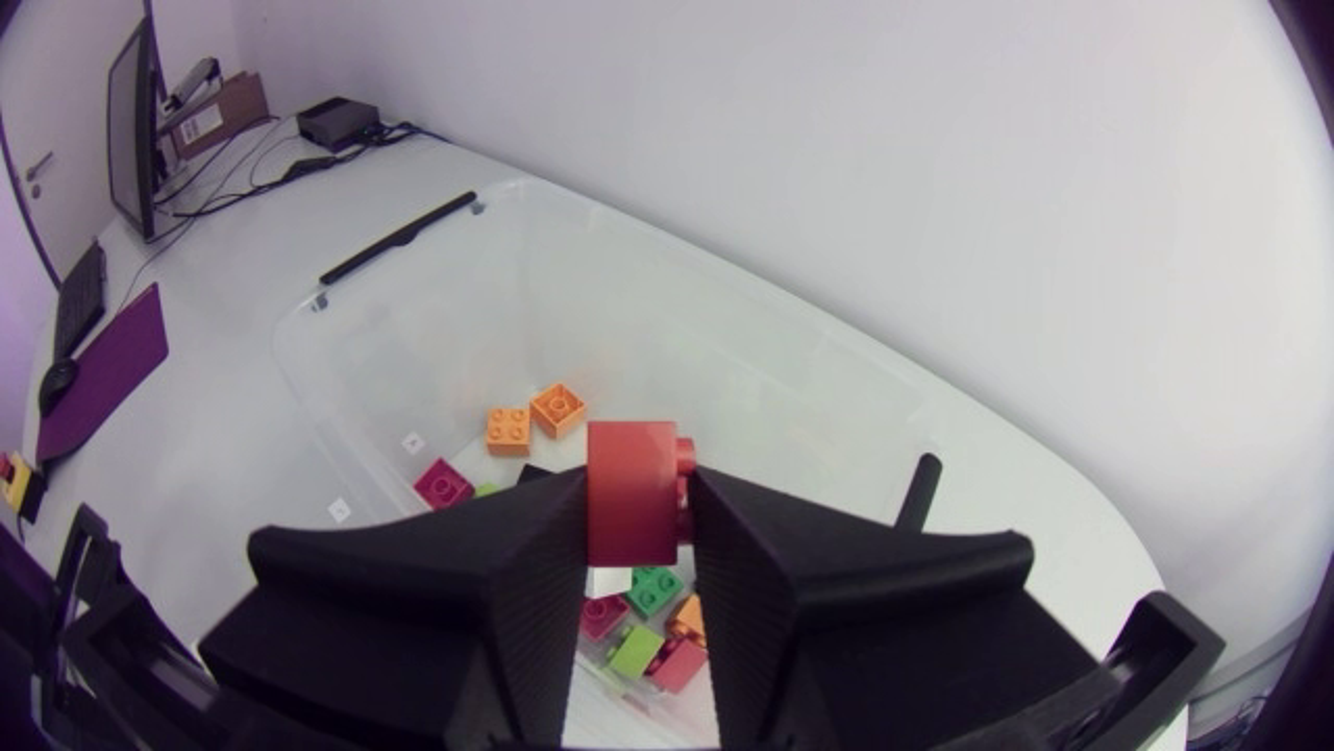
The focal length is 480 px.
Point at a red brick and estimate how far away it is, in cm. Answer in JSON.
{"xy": [636, 491], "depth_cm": 10.0}
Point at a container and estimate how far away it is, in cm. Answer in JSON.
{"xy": [420, 313], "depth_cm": 26.0}
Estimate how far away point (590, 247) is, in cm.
27.0
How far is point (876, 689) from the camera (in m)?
0.034
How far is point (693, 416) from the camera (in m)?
0.289
